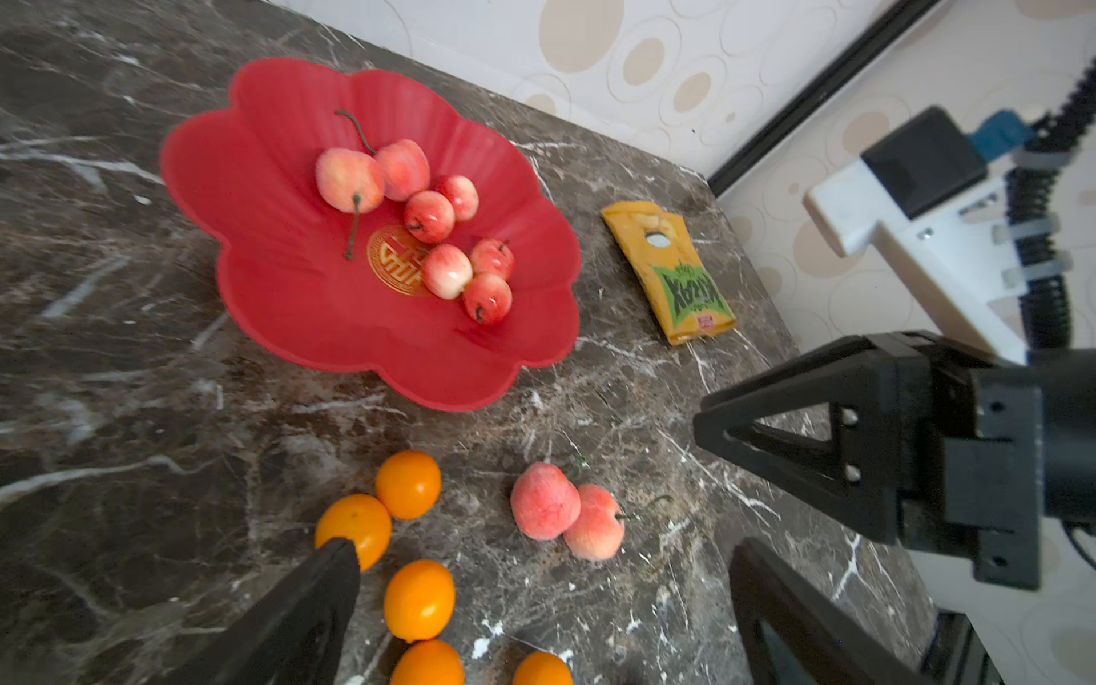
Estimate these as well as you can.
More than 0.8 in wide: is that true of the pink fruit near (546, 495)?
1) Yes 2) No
1)
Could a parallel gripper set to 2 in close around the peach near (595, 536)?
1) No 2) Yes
2)
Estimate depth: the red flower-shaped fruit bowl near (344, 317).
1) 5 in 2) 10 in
2)
